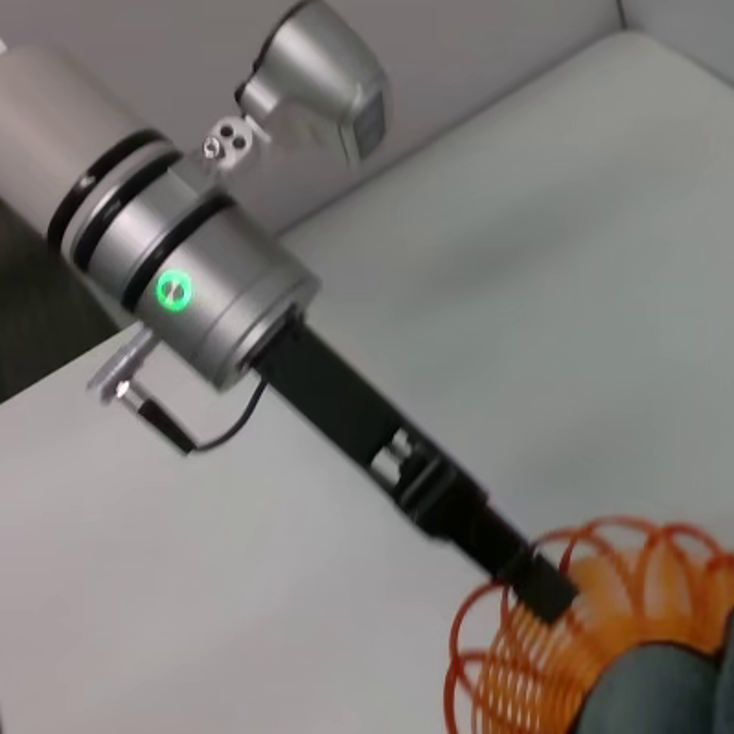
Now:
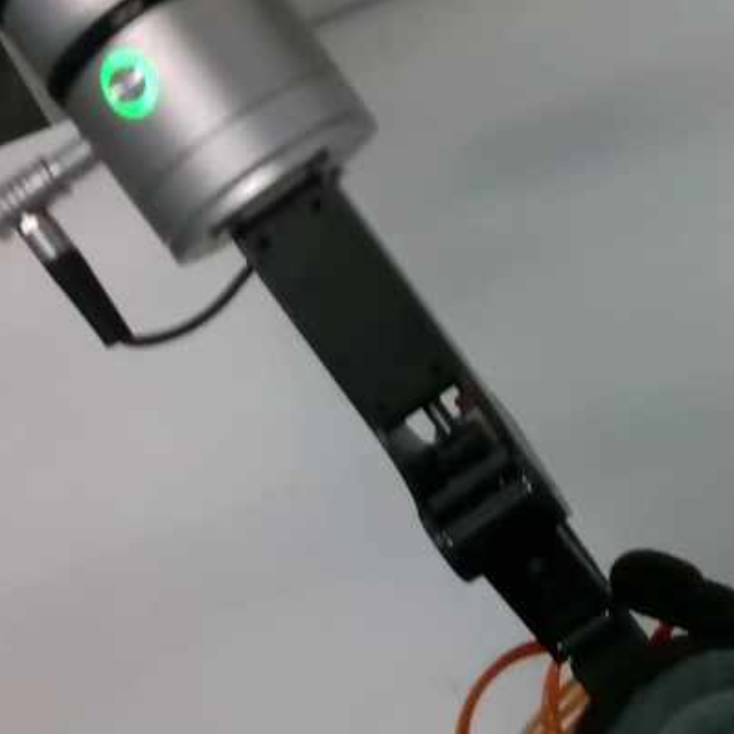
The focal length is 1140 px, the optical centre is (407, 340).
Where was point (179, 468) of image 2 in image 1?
[261, 566]
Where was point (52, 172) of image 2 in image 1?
[132, 353]
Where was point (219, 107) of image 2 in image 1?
[227, 293]
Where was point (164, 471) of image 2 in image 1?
[250, 571]
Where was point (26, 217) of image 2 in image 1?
[121, 385]
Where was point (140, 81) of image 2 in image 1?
[177, 288]
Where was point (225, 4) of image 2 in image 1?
[218, 233]
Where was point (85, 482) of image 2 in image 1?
[191, 592]
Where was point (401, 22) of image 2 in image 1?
[374, 185]
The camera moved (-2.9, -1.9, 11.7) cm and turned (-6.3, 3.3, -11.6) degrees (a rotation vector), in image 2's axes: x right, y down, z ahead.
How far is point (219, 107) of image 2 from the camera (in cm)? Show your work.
Same point in image 1: (227, 293)
Lens distortion: small
With the camera's turn undone = (227, 293) rotated by (6.3, -3.3, 11.6) degrees = (183, 123)
Shift in x = 183 − 219 = -36 px
Pixels from centre = 183 − 407 = -224 px
Depth = (focal length × move right − pixels from centre × move ahead) / shift = (1140 × (-2.9) − (-224) × 11.7) / (-36) = (-3306 − (-2620.8)) / (-36) = -685.2 / (-36) = 19.0 cm
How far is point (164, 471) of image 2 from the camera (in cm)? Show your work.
Same point in image 1: (250, 571)
Lens distortion: small
With the camera's turn undone = (250, 571) rotated by (6.3, -3.3, 11.6) degrees = (155, 403)
Shift in y = 403 − 471 = -68 px
Pixels from centre = 403 − 340 = 63 px
Depth = (focal length × move down − pixels from centre × move ahead) / shift = (1140 × (-1.9) − 63 × 11.7) / (-68) = (-2166 − 737.1) / (-68) = -2903.1 / (-68) = 42.7 cm
